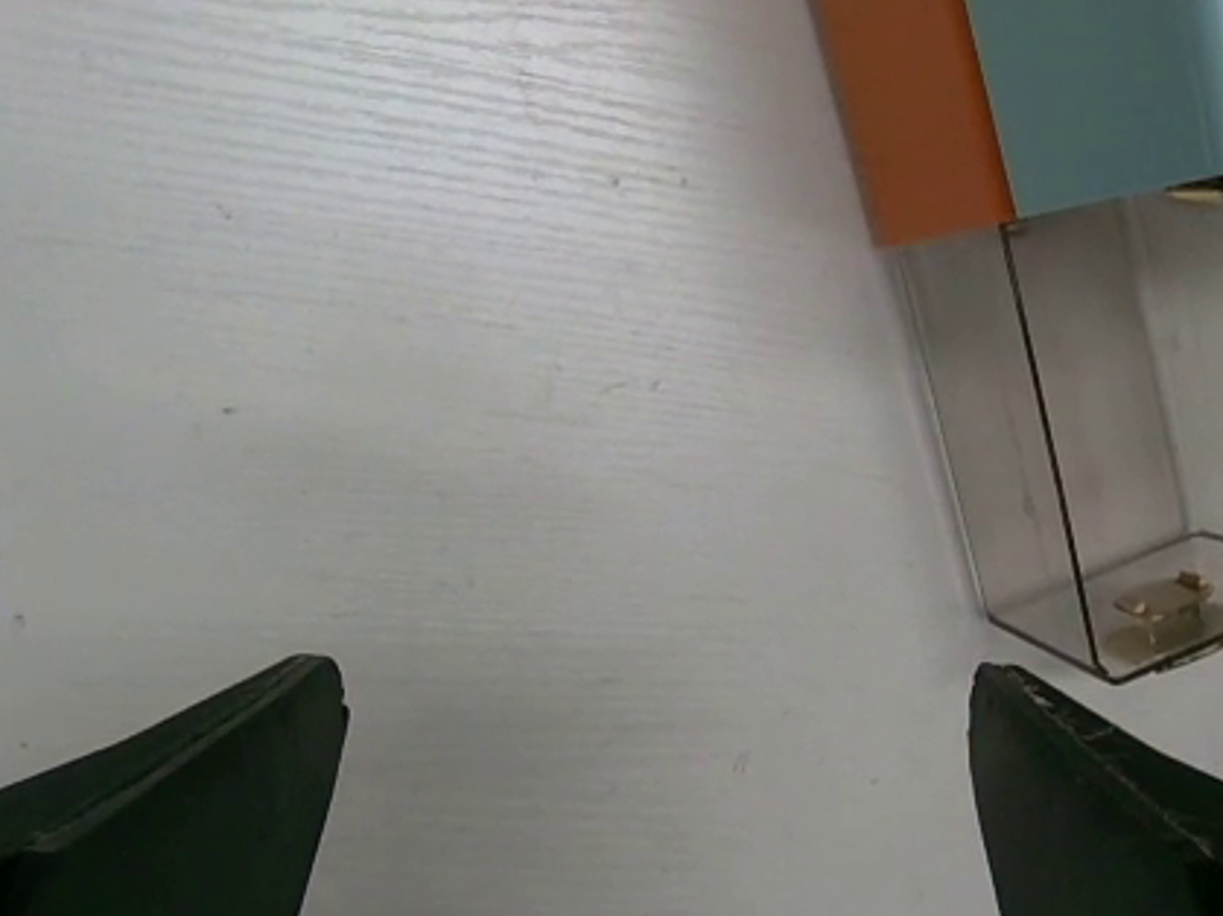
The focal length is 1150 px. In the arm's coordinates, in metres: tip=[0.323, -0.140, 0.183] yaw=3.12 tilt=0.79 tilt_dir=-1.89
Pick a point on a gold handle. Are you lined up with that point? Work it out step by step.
Gold handle: at (1166, 608)
Spot straight below the gripper: (497, 538)
Error right in the picture ≈ 0.179 m
Error up in the picture ≈ -0.020 m
Picture right, in the arm's axes = (cos(yaw), sin(yaw)) = (cos(3.12), sin(3.12)) = (-1.000, 0.022)
Picture up, in the arm's axes = (-sin(yaw), cos(yaw)) = (-0.022, -1.000)
Move = error right · picture right + error up · picture up = 0.179 · (-1.000, 0.022) + (-0.020) · (-0.022, -1.000) = (-0.179, 0.024) m
New position = tip + move = (0.323, -0.140) + (-0.179, 0.024) = (0.144, -0.116) m
Distance to move = √((-0.179)² + 0.024²) = 0.181 m
Lined up (within 0.02 m)? 0.181 ≥ 0.02, so no
